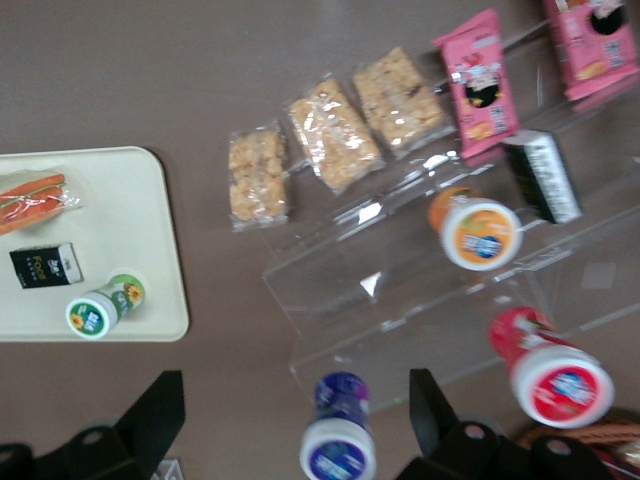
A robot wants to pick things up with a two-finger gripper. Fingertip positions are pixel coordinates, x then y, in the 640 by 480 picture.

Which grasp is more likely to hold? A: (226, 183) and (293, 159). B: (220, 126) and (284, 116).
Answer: A

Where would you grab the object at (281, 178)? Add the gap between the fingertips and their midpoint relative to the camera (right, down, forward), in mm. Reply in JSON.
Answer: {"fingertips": [[226, 181], [297, 173]], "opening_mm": 84, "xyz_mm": [-72, -72, 442]}

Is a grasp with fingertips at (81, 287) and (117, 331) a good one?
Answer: Yes

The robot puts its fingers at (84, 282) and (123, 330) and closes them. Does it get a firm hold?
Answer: Yes

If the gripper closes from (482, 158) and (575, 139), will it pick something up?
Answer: Yes

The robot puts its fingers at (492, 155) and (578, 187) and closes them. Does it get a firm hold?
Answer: Yes

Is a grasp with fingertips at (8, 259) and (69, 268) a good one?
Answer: No

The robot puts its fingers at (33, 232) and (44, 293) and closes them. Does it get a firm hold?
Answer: Yes

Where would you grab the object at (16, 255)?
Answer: [[43, 236], [59, 288]]

